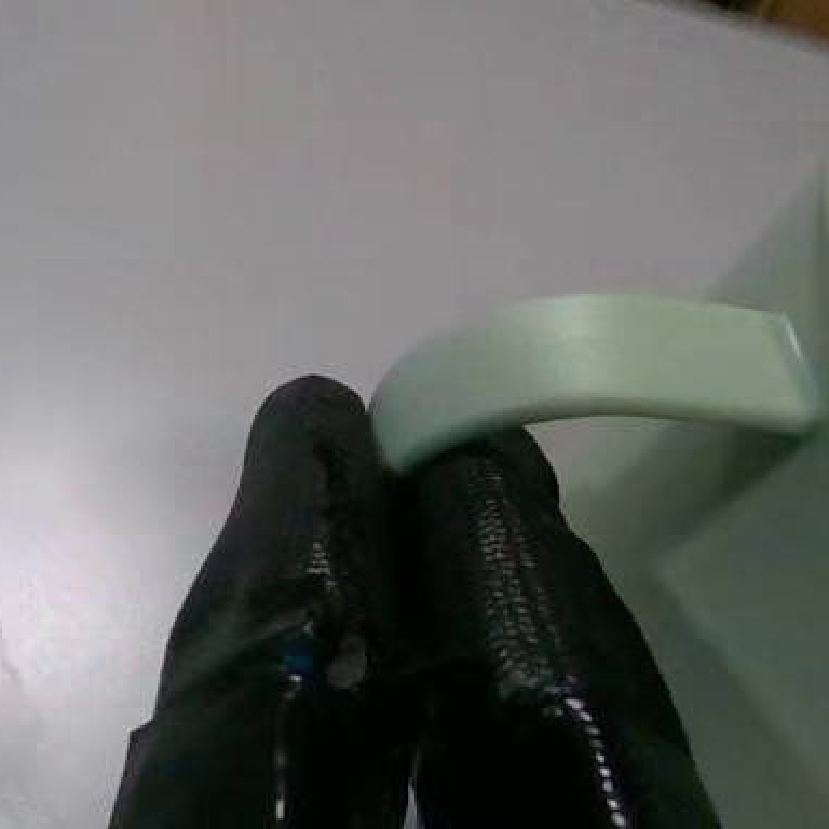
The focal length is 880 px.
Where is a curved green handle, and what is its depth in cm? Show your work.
Pixel: (594, 376)
Edges: (374, 393), (802, 354)
Size in pixels = sqrt((802 - 374)^2 + (393 - 354)^2) = 430 px
True size: about 3.8 cm
Distance = focal length * true size / size in pixels = 880 * 3.8 / 430 = 7.8 cm
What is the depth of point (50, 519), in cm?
15.5
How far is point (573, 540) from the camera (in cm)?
7.0
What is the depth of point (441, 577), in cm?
6.8
